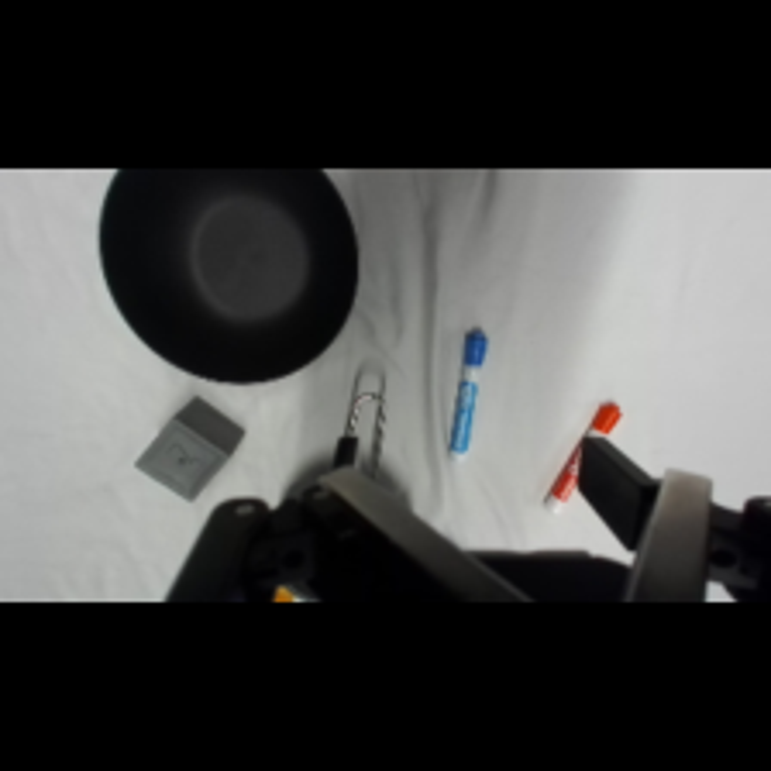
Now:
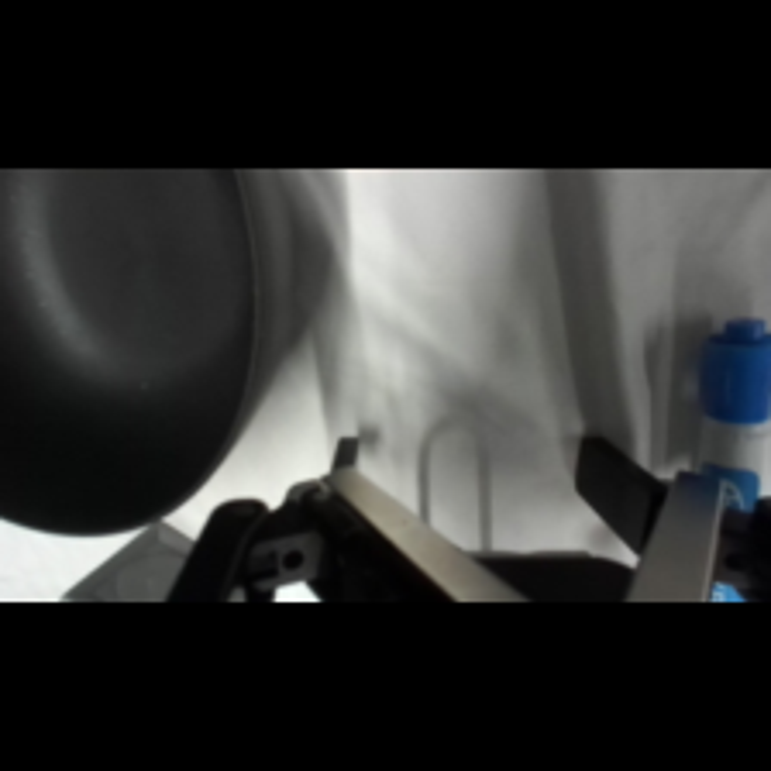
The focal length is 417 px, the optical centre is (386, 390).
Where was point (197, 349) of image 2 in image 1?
[257, 305]
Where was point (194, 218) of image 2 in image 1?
[274, 246]
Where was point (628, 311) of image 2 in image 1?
[440, 322]
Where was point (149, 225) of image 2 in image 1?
[248, 243]
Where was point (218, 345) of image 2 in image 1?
[269, 305]
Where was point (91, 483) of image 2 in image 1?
[208, 358]
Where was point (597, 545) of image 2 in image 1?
[419, 413]
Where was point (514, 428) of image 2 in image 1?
[396, 361]
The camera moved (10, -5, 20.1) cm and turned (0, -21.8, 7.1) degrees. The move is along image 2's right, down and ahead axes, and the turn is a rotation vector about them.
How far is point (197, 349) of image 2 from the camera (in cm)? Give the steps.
Same point in image 1: (257, 305)
Lens distortion: small
With the camera's turn undone = (257, 305) rotated by (0, 21.8, -7.1) degrees = (410, 315)
Parallax in x = 410 - 197 = 213 px
Pixels from centre = 410 - 386 = 24 px
Depth = (focal length * move right - pixels from centre * move ahead) / parallax = (417 * 10 - 24 * 20.1) / 213 = (4170 - 482.4) / 213 = 3687.6 / 213 = 17.3 cm
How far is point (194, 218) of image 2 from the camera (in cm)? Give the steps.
Same point in image 1: (274, 246)
Lens distortion: small
With the camera's turn undone = (274, 246) rotated by (0, 21.8, -7.1) degrees = (419, 256)
Parallax in x = 419 - 194 = 225 px
Pixels from centre = 419 - 386 = 33 px
Depth = (focal length * move right - pixels from centre * move ahead) / parallax = (417 * 10 - 33 * 20.1) / 225 = (4170 - 663.3) / 225 = 3506.7 / 225 = 15.6 cm
